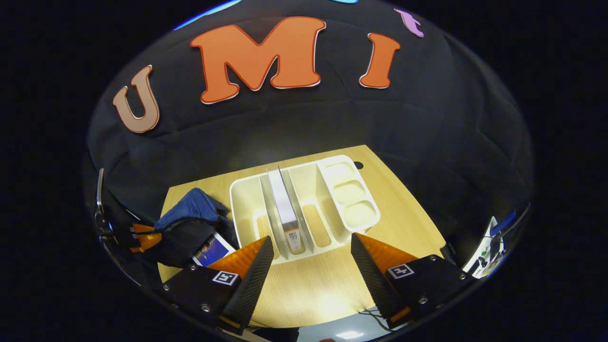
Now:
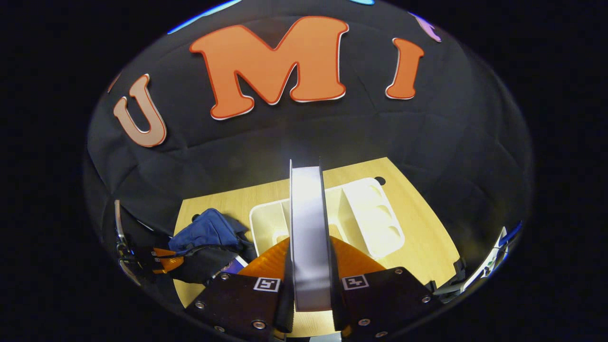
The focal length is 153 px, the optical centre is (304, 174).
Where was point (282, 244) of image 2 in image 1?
moved
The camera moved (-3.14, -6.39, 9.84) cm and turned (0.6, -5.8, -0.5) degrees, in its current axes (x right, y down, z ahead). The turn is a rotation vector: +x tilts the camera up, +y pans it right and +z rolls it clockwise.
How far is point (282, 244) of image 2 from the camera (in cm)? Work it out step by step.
Same point in image 1: it moved, so can't triangulate
Depth by eye ≈ 12.6 cm
